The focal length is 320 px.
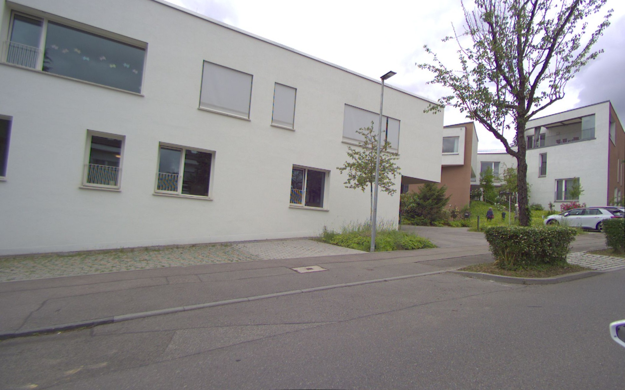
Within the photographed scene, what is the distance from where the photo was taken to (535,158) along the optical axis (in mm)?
36225

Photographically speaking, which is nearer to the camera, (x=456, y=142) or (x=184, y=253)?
(x=184, y=253)

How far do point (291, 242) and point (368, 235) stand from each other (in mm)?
2933

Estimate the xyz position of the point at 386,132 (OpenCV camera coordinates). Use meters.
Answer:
(3.93, -3.41, 17.64)

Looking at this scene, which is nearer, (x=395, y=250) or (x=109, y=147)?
(x=395, y=250)

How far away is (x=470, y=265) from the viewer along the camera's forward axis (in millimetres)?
7731

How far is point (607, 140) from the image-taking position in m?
32.3

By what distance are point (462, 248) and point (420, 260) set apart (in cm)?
329

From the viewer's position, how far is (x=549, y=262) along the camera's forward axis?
792 centimetres

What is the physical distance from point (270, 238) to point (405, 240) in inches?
210

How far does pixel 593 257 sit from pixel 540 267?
3.76m

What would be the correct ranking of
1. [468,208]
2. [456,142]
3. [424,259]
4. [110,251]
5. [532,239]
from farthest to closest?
[468,208]
[456,142]
[110,251]
[424,259]
[532,239]

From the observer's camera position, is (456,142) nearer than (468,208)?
Yes

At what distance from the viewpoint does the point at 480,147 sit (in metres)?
43.2

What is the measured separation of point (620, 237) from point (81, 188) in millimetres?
18303

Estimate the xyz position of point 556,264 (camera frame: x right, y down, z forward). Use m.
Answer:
(5.90, 1.59, 7.84)

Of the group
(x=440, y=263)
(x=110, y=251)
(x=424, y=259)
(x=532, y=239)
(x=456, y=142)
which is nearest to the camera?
(x=532, y=239)

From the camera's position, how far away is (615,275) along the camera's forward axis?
7.26 meters

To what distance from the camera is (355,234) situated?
1222cm

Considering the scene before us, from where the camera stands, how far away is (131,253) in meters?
9.38

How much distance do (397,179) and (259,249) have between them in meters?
10.4

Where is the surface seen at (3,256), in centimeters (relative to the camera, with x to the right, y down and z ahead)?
(-866, 158, 891)

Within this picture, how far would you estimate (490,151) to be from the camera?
139 feet
